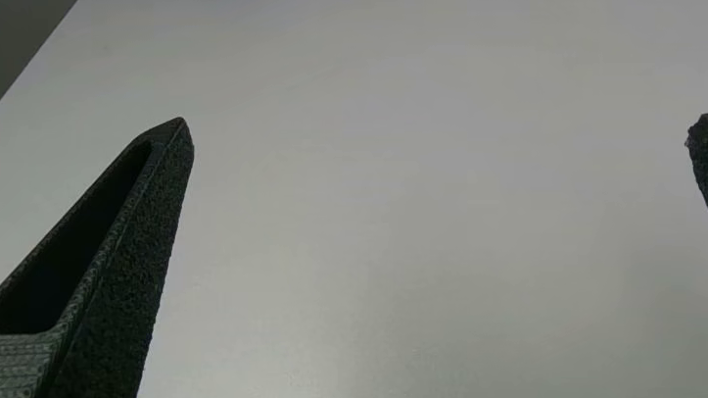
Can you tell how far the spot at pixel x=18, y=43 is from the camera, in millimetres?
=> Roughly 947 millimetres
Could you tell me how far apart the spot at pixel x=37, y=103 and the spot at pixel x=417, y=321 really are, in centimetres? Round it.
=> Roughly 31 centimetres
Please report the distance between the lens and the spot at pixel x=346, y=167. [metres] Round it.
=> Roughly 0.32 metres
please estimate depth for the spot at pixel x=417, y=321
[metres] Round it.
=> Roughly 0.25 metres
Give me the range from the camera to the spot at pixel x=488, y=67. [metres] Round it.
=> Roughly 0.36 metres
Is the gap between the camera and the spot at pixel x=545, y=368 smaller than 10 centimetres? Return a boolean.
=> False
